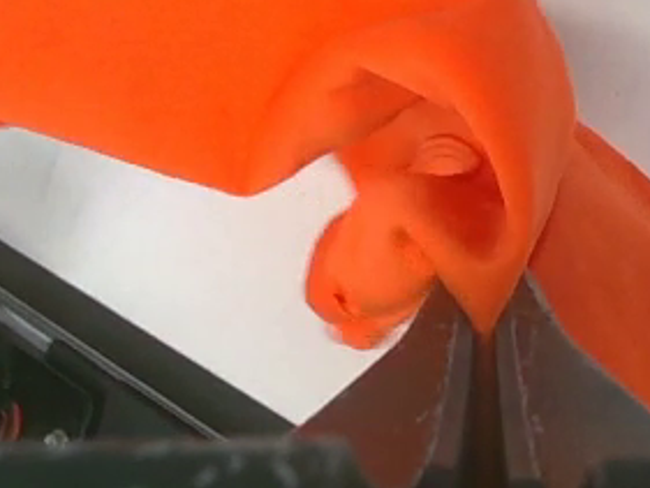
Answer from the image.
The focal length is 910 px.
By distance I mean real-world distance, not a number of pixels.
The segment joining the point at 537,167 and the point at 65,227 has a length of 0.54 meters.
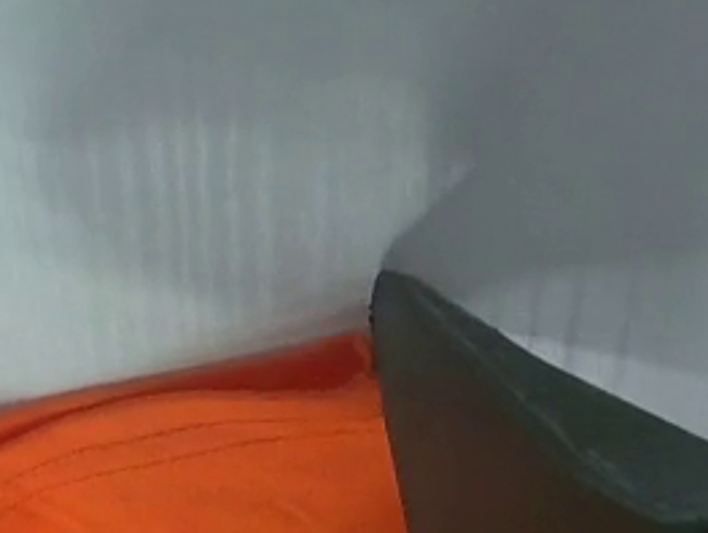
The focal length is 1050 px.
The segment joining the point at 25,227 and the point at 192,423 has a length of 0.04 meters.
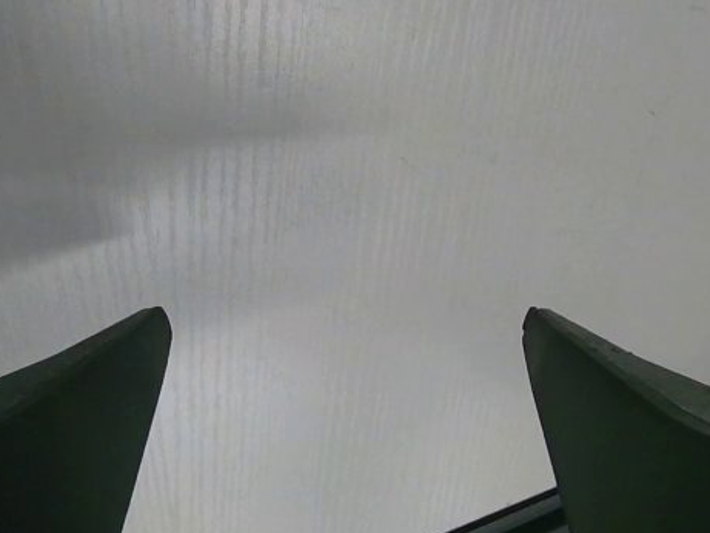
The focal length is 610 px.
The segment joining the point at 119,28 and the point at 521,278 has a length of 0.18 meters.
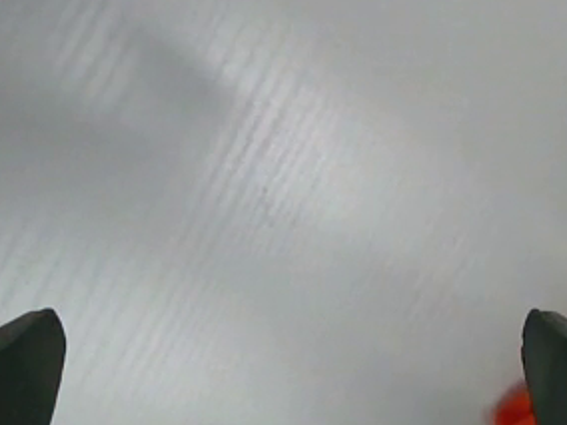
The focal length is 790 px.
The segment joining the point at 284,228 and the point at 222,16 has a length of 0.07 meters.
